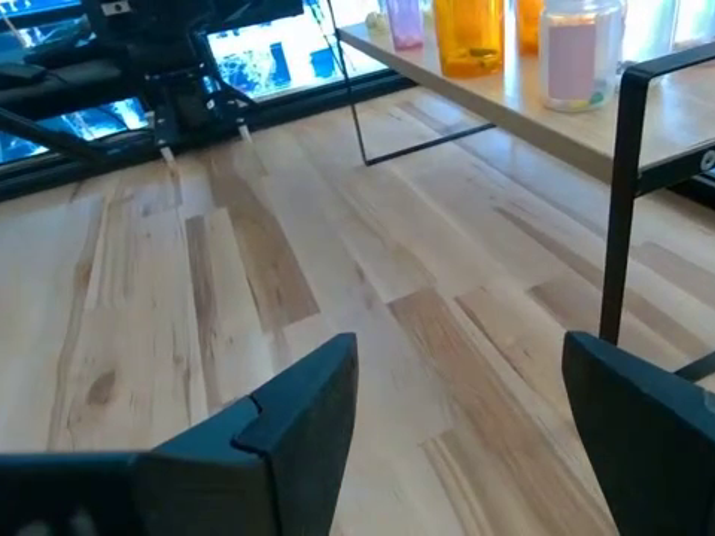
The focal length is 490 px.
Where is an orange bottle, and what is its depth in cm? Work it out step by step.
Position in the image: (469, 36)
Edges: (437, 38), (504, 38)
Apparent size = 504 - 437 = 67 px
True size ~ 3.9 cm
Depth = focal length * true size / apparent size = 490 * 3.9 / 67 = 28.5 cm
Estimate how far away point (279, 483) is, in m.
0.061
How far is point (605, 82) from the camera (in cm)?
20.4
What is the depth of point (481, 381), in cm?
28.7
